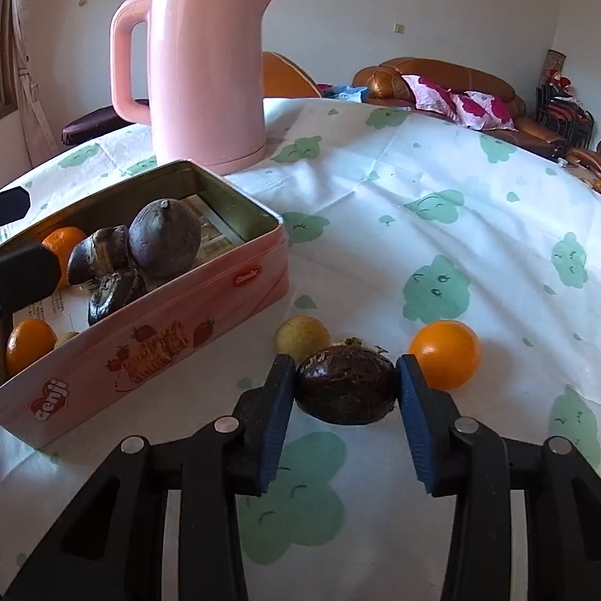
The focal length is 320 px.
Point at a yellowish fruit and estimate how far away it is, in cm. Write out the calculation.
Position in the image: (302, 337)
Endpoints: (275, 352), (322, 324)
Size in pixels = sqrt((322 - 275)^2 + (352 - 324)^2) = 55 px
Actual size: about 2.7 cm
Distance = focal length * actual size / size in pixels = 320 * 2.7 / 55 = 15.7 cm
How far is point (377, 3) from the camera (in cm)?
191.1
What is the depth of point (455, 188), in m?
0.31
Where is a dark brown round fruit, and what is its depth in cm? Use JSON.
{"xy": [346, 391], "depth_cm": 10.4}
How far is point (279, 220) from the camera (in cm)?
17.2
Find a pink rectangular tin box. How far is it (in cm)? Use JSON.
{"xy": [214, 286], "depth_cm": 14.8}
